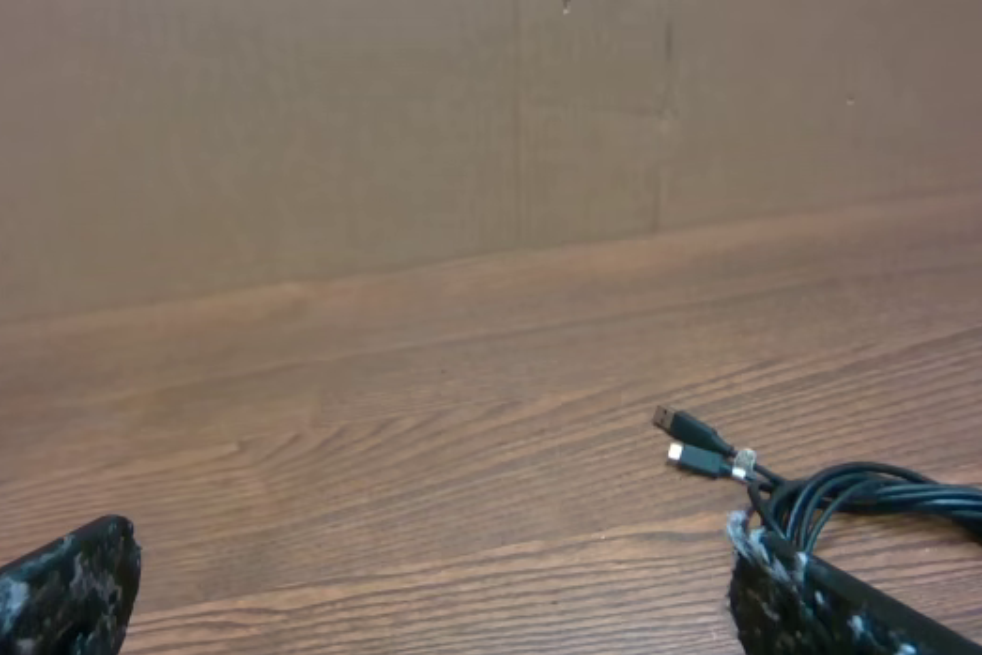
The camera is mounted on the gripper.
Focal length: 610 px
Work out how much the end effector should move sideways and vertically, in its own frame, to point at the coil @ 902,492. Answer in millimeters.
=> right 222 millimeters and down 122 millimeters
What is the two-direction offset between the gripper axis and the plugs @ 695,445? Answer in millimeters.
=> right 147 millimeters and down 139 millimeters
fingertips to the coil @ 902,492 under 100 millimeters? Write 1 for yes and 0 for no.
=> 0
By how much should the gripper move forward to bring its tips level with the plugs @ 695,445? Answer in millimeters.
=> approximately 220 millimeters
